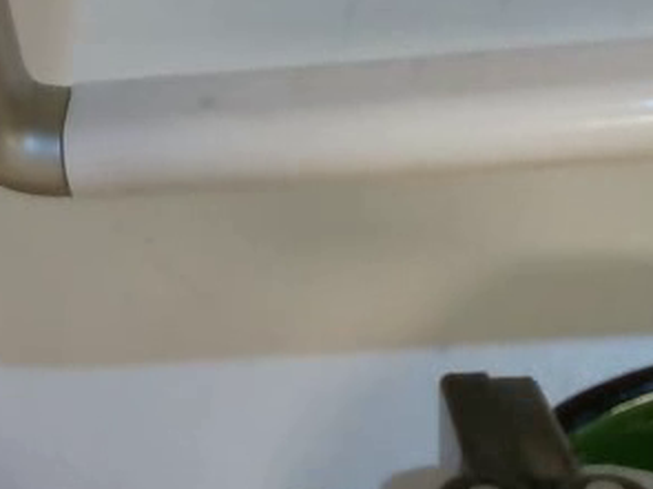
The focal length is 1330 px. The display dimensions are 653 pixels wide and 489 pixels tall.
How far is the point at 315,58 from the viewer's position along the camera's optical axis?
35.7 cm

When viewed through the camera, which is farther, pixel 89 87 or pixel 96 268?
pixel 96 268

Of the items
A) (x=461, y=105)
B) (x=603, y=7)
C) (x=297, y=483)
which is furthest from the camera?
(x=603, y=7)

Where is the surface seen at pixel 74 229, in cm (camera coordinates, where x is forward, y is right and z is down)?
(34.5, -6.6, -0.4)

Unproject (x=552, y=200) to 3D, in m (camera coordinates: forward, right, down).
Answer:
(0.340, 0.057, -0.011)

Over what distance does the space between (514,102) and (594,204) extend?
0.408 ft

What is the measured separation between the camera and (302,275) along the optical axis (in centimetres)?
33.8

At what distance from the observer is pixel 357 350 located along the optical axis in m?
0.331

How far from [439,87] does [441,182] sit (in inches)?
4.74

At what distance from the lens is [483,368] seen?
0.328 meters

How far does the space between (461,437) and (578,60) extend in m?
0.089

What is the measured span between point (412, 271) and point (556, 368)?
4.2cm

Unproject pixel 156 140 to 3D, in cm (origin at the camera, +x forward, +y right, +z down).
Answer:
(22.3, -2.9, -1.7)

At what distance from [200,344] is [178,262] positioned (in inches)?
0.88

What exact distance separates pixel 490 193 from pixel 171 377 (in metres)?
0.093

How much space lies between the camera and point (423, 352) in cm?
33.0

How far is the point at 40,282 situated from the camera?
341mm

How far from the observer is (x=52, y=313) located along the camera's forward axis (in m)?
0.339

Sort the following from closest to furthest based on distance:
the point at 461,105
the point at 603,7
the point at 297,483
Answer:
the point at 461,105 → the point at 297,483 → the point at 603,7

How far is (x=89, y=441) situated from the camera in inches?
12.94

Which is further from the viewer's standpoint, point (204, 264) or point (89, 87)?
point (204, 264)

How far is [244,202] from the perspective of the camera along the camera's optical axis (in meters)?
0.345
